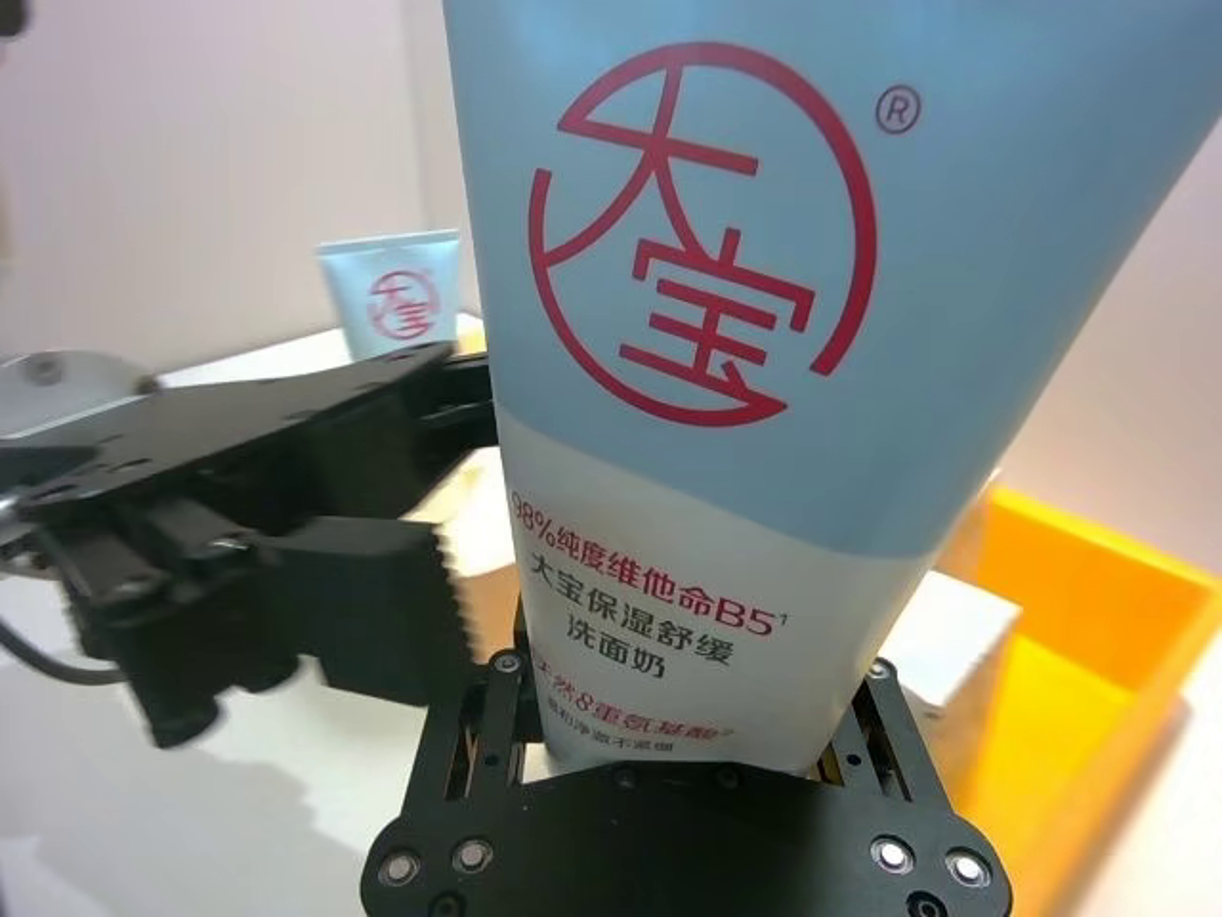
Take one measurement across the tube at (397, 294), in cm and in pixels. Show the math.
Physical span ≈ 6.8 cm
Endpoints: (334, 302), (458, 288)
Span in pixels = √((458 − 334)² + (302 − 288)²) = 125 px
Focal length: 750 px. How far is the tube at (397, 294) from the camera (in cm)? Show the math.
Distance = focal length × physical span / span in pixels = 750 × 6.8 / 125 = 40.8 cm
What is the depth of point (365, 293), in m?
0.411
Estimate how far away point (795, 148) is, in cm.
6.3
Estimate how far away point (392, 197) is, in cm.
80.2
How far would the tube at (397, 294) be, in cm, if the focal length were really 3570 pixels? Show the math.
Distance = focal length × physical span / span in pixels = 3570 × 6.8 / 125 = 194.2 cm
